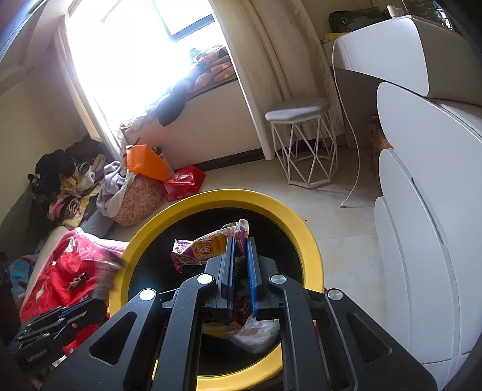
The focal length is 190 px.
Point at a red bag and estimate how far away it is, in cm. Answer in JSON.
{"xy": [186, 182], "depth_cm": 140.8}
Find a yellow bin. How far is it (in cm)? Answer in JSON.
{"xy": [286, 241], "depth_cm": 21.2}
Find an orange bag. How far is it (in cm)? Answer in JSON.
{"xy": [143, 160], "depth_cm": 133.3}
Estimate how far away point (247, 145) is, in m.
1.377
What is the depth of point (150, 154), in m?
1.392
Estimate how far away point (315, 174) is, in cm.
100.6
